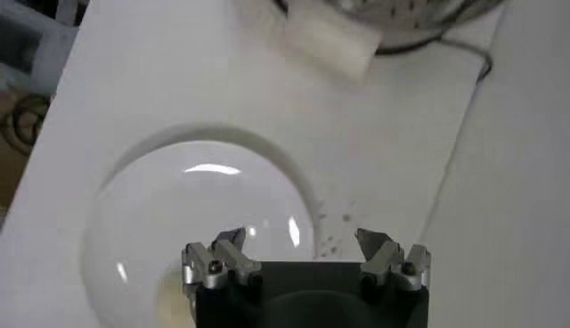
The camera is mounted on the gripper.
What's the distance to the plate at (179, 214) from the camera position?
16.3 in
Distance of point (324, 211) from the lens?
18.6 in
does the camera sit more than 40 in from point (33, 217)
no
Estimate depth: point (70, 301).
15.6 in
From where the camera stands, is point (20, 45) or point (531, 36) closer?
point (531, 36)
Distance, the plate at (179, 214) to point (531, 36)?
23.9 in
